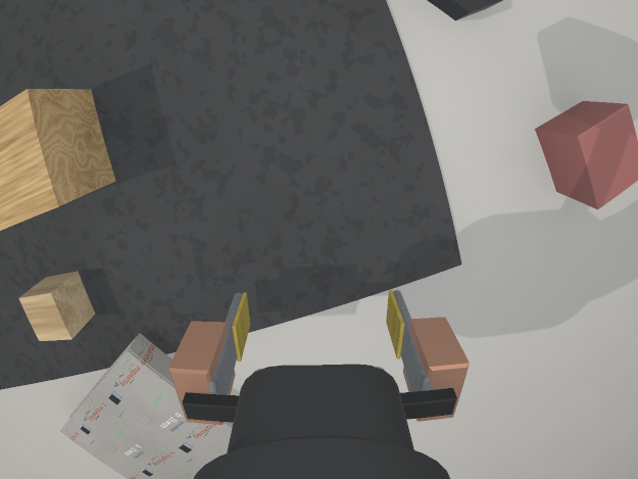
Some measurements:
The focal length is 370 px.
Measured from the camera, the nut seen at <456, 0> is 12.2 centimeters away.
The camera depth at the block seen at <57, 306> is 15.3 centimeters.
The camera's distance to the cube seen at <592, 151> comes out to 12.4 centimeters.
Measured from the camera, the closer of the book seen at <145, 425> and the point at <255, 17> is the point at <255, 17>.
